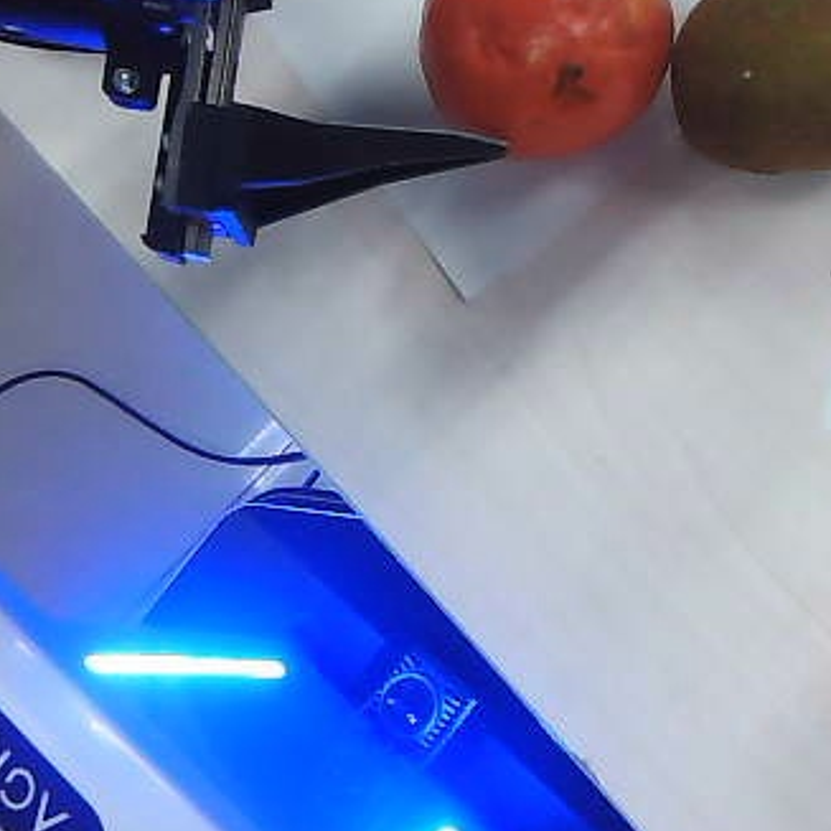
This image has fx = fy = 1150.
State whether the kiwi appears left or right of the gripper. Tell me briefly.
Right for the kiwi.

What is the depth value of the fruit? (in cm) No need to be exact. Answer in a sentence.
It's roughly 33 cm from the lens.

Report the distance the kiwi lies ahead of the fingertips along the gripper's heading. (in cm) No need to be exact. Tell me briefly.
Around 26 cm forward.

